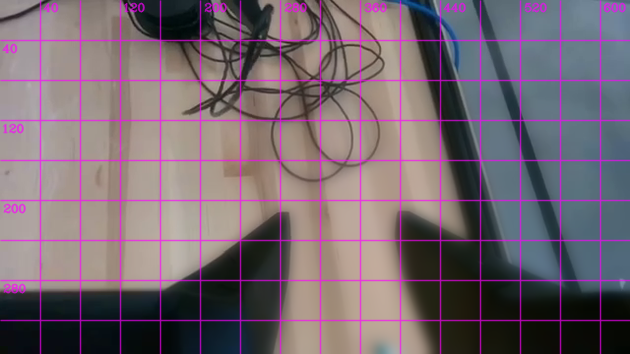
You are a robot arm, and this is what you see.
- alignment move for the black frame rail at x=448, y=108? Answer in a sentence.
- Aligning the claw with the black frame rail at x=448, y=108 in the gripper's own frame takes 5 inches to the right and 0 inches up.
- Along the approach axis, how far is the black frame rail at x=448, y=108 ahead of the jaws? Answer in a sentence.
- The along-axis distance from the fingertips to the black frame rail at x=448, y=108 works out to 9 inches.
